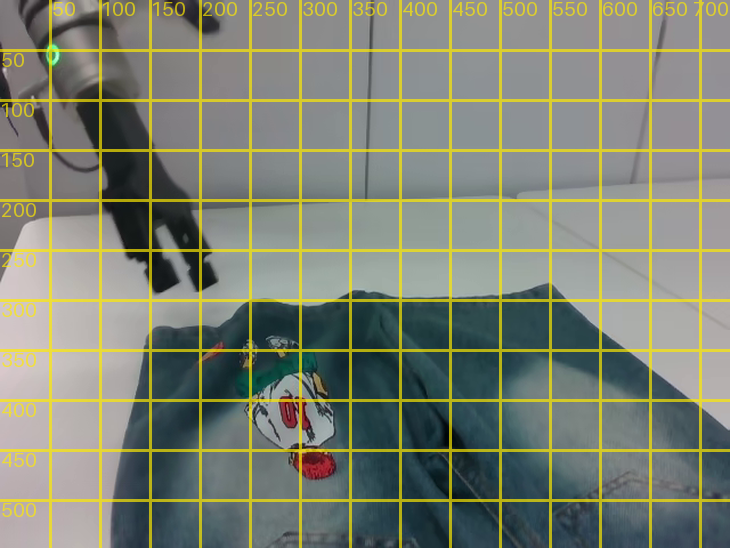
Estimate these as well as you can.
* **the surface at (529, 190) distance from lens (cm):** 95.0
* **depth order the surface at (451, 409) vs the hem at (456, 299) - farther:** hem at (456, 299)
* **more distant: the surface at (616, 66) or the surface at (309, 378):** surface at (616, 66)
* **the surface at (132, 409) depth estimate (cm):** 45.7
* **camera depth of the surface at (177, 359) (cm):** 50.9
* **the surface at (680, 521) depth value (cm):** 37.7
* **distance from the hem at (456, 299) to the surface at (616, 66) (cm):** 47.9
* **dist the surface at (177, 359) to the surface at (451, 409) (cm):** 20.7
